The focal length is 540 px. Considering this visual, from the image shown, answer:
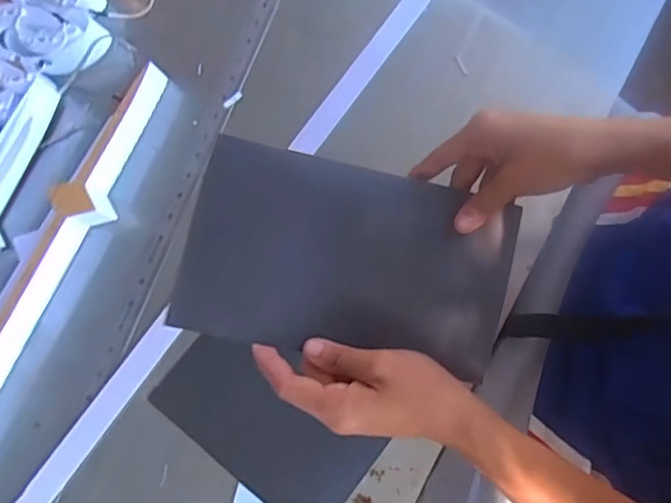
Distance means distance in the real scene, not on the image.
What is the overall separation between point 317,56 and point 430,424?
546 mm

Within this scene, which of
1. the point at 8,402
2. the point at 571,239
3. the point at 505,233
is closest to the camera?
the point at 505,233

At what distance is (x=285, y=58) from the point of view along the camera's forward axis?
739 mm

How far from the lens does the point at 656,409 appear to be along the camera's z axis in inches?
16.07

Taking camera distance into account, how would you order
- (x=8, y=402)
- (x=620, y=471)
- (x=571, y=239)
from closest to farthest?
(x=620, y=471), (x=571, y=239), (x=8, y=402)

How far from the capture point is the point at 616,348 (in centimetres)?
43.7

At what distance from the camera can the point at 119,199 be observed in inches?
26.44

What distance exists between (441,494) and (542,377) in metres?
0.159

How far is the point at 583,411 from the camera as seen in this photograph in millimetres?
450

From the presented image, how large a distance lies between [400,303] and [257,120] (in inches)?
18.18

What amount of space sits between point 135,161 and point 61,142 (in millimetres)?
116

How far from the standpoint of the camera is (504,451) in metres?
0.349

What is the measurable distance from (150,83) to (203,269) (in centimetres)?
34.7

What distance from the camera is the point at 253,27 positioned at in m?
0.680

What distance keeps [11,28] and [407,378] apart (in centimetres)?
62.7

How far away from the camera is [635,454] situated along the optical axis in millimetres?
415

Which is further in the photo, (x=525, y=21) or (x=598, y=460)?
(x=525, y=21)

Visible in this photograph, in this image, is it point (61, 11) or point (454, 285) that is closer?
point (454, 285)

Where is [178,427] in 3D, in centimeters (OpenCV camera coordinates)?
(-15.5, 18.4, 62.1)

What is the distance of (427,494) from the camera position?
552 millimetres

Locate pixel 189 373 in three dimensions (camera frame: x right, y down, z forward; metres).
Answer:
(-0.144, 0.126, 0.615)

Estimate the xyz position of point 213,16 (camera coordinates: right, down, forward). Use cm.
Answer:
(-14.2, -29.0, 69.2)

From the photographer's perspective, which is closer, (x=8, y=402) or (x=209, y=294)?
(x=209, y=294)
